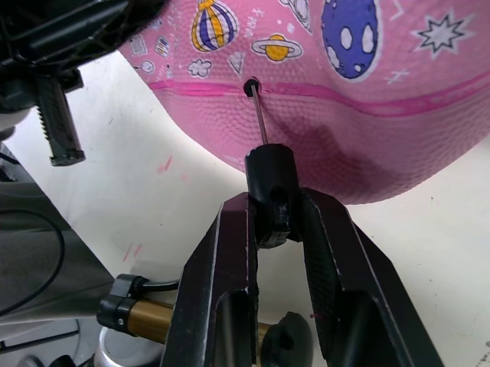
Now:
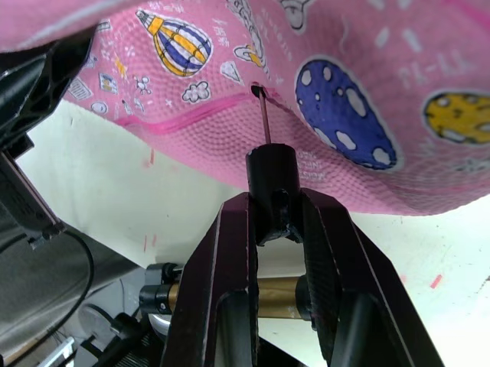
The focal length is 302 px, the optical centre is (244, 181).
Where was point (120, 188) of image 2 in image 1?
[127, 189]
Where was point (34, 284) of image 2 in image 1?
out of view
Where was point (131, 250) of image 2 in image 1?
[110, 257]
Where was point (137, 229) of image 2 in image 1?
[125, 235]
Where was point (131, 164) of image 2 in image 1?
[146, 167]
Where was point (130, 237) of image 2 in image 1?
[115, 242]
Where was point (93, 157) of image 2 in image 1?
[115, 156]
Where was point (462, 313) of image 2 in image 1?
out of view
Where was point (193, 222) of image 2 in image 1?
[183, 235]
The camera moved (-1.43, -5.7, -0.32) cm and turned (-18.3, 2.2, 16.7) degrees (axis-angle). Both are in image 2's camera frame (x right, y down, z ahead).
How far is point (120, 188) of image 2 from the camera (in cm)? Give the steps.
In image 1: (127, 189)
Lens distortion: small
With the camera's turn undone = (127, 189) rotated by (18.3, -2.2, -16.7) degrees = (104, 128)
Parallax in y = 128 − 188 = -60 px
Pixels from centre = 128 − 181 = -53 px
Depth = (focal length × move down − pixels from centre × move ahead) / parallax = (302 × (-5.7) − (-53) × (-0.32)) / (-60) = (-1721.4 − 16.96) / (-60) = -1738.36 / (-60) = 29.0 cm
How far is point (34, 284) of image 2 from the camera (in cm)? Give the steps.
In image 1: out of view, so can't triangulate
Depth ≈ 54.5 cm
